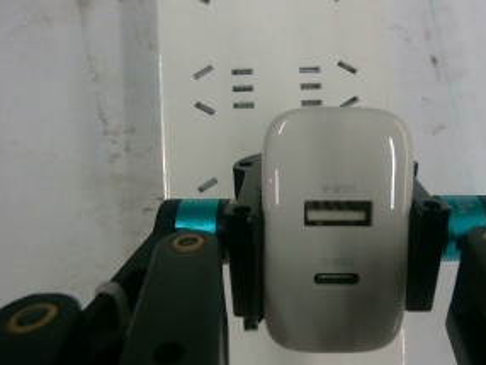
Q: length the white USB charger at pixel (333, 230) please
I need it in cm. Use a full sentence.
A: In real life, the white USB charger at pixel (333, 230) is about 5.9 centimetres long.
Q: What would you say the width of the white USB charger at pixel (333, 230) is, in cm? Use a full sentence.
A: Measured across, the white USB charger at pixel (333, 230) comes to 3.3 centimetres.
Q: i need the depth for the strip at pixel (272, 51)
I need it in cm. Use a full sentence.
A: By my estimate, the strip at pixel (272, 51) is 13.7 centimetres from the camera.
